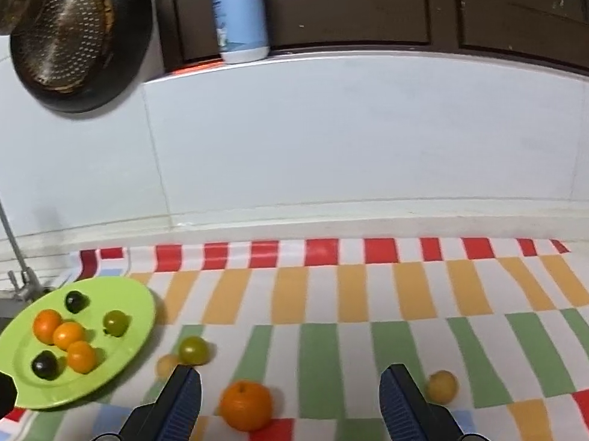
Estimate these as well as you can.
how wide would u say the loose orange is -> 4.2 centimeters.
